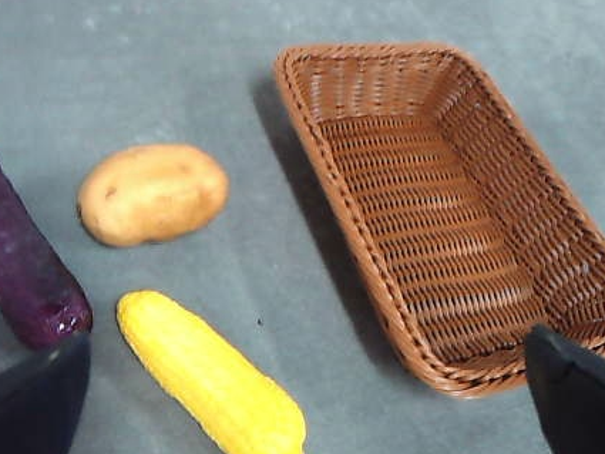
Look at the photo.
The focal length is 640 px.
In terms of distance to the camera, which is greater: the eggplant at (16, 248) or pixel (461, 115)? Pixel (461, 115)
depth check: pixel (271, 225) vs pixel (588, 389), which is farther Pixel (271, 225)
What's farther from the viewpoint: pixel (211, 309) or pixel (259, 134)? Pixel (259, 134)
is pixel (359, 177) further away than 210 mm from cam Yes
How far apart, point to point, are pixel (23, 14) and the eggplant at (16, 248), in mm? Approx. 255 mm
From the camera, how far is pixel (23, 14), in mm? Approx. 528 mm
